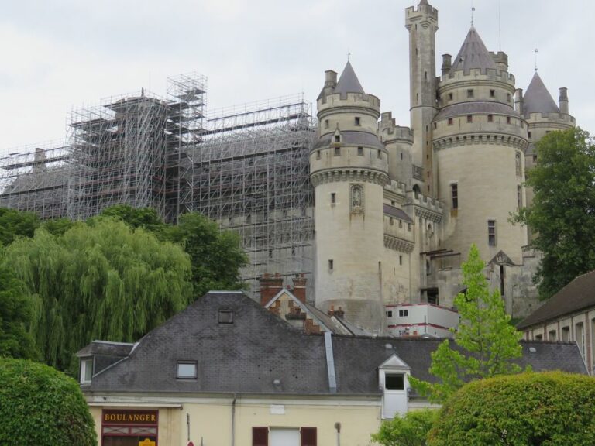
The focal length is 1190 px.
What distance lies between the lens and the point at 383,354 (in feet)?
122

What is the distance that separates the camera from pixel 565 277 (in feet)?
198

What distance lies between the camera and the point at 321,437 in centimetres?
3454

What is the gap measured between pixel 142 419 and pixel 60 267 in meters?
15.6

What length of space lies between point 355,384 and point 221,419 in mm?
4202

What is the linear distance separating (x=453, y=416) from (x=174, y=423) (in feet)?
52.4

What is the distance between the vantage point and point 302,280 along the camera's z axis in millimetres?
62978

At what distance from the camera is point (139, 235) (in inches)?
2154

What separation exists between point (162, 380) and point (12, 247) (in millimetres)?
17721

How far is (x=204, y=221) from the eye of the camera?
71.2m

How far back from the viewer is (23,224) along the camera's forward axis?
69.3 metres

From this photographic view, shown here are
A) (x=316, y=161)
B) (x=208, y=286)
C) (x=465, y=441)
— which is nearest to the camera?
(x=465, y=441)

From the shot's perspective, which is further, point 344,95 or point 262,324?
point 344,95

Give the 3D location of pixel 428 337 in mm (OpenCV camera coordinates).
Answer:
(4612, 4016, 41888)

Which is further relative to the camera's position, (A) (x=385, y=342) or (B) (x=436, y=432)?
(A) (x=385, y=342)

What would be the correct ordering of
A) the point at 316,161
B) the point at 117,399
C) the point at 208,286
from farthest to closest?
1. the point at 316,161
2. the point at 208,286
3. the point at 117,399

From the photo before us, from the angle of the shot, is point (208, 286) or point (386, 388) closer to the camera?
point (386, 388)

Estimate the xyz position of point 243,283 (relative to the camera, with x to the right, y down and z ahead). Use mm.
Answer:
(-3238, 3657, 71308)

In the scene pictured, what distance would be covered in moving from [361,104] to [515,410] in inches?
2348

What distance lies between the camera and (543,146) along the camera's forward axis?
2441 inches

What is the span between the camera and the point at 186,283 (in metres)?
52.2

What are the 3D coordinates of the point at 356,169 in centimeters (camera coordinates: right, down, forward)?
(379, -345, 7616)

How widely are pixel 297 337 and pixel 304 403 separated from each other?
274 centimetres
